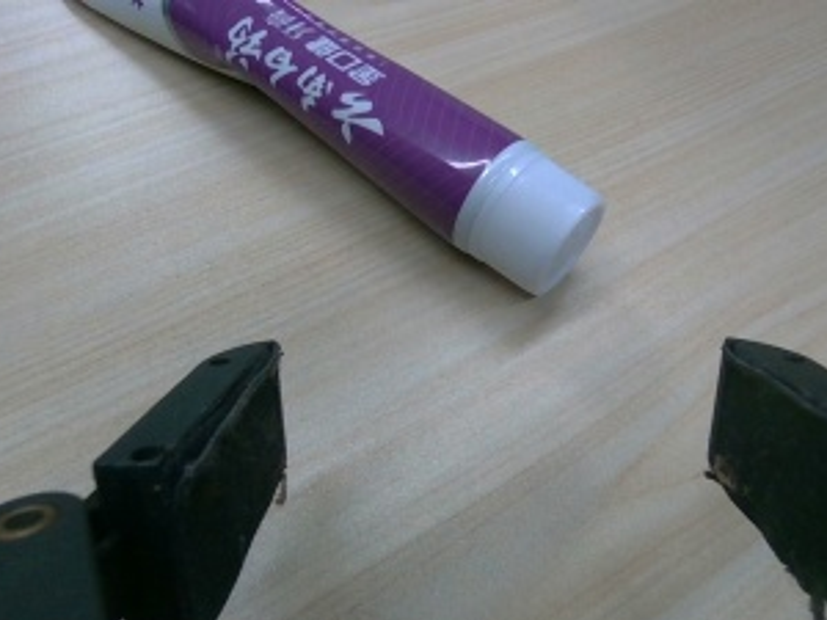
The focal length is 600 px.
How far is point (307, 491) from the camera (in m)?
0.120
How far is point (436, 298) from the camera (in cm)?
14.6
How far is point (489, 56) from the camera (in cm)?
19.5
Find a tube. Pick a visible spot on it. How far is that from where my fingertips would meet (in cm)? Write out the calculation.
Where the fingertips would meet: pixel (503, 370), depth ~ 11.4 cm
Tube: pixel (470, 177), depth ~ 13.1 cm
Forward = object depth - fingertip depth = 13.1 - 11.4 = 1.7 cm
Right of the fingertips ~ -0.6 cm
Down from the fingertips ~ -4.1 cm
Straight-line distance = sqrt(forward**2 + right**2 + down**2) = sqrt(1.7**2 + (-0.6)**2 + (-4.1)**2) = 4.5 cm
